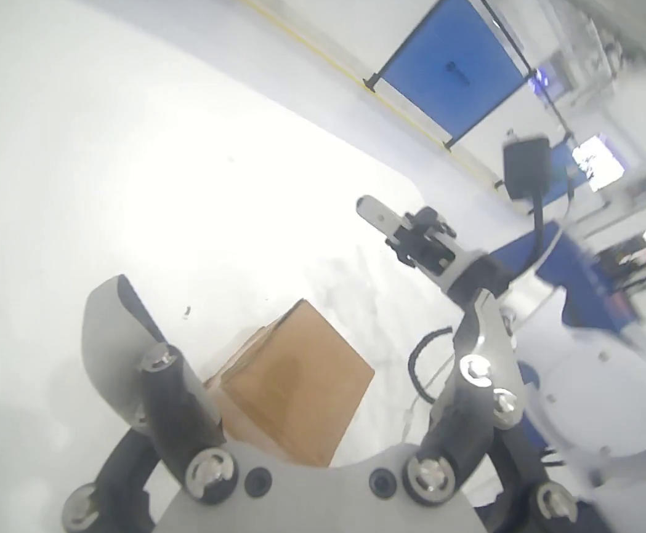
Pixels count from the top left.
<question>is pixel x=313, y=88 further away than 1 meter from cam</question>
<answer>yes</answer>
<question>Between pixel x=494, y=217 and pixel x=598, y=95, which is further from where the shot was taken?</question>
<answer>Given pixel x=598, y=95 and pixel x=494, y=217, the farther one from the lens is pixel x=598, y=95.</answer>
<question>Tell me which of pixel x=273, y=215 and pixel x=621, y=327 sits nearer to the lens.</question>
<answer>Between pixel x=273, y=215 and pixel x=621, y=327, the lens is nearest to pixel x=273, y=215.</answer>
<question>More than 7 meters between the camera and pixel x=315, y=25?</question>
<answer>no</answer>
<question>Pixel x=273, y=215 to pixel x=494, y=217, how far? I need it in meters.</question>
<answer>The estimated distance from pixel x=494, y=217 to pixel x=273, y=215 is 4.46 meters.</answer>
